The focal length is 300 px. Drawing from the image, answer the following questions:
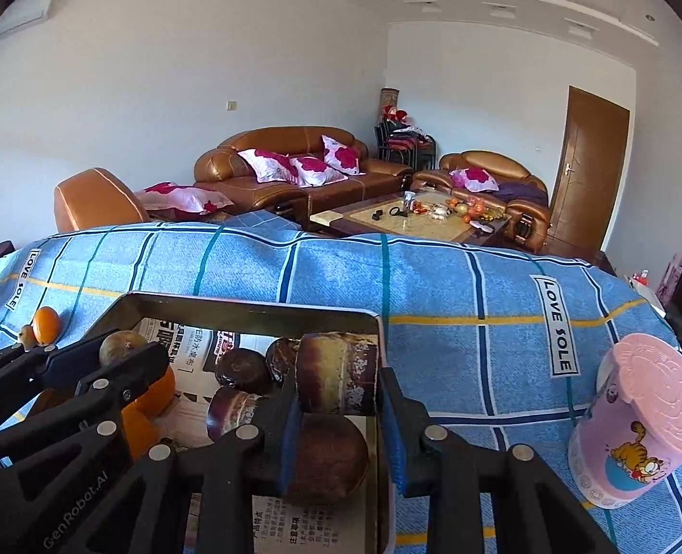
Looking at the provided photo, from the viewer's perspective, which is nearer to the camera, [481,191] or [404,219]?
[404,219]

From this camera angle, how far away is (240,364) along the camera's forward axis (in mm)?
171

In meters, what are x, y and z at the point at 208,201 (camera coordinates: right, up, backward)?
(-0.656, 0.384, -1.337)

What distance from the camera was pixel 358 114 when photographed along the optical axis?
3.522 m

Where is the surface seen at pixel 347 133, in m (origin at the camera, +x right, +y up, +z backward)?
(0.082, 1.695, -3.198)

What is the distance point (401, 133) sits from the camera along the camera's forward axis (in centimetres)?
340.5

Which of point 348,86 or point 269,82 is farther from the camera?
point 348,86

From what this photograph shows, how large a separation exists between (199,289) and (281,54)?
3.135 meters

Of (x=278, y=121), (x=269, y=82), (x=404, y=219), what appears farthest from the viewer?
(x=278, y=121)

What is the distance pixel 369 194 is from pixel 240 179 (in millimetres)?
1180

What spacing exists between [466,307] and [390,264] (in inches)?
2.76

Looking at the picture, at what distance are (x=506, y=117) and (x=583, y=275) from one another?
3922mm

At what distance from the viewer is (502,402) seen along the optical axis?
17.8 centimetres

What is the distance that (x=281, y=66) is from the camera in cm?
240.1

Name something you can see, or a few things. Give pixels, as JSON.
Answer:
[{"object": "pink lidded cup", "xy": [641, 420]}]

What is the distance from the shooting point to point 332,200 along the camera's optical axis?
2.244 metres

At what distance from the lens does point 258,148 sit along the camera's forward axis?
7.547 ft

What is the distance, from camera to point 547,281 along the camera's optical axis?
0.745ft
